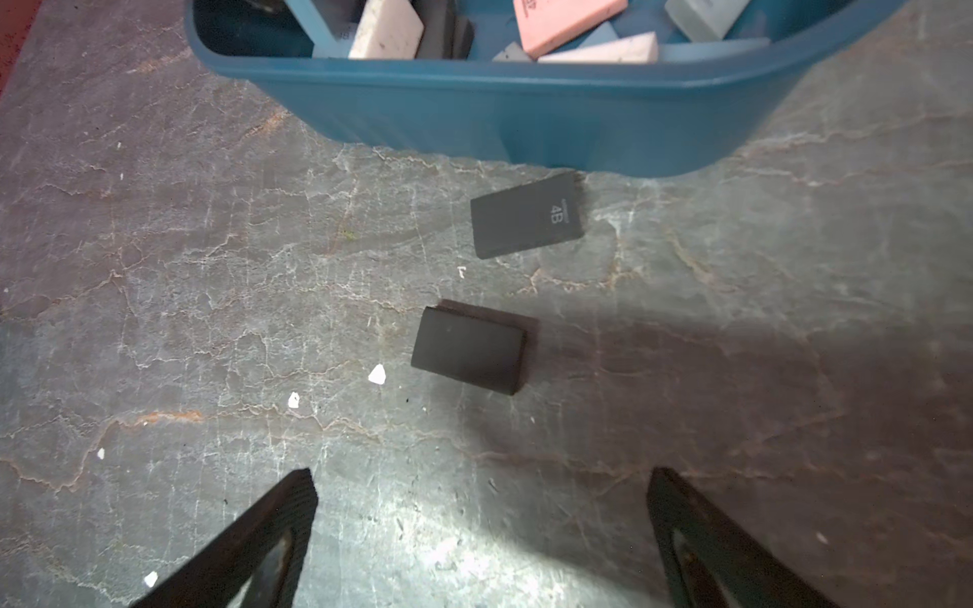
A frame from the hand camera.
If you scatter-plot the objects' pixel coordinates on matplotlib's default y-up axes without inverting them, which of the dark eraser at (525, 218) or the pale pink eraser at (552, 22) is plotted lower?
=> the pale pink eraser
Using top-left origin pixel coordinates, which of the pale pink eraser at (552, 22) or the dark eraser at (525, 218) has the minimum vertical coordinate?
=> the pale pink eraser
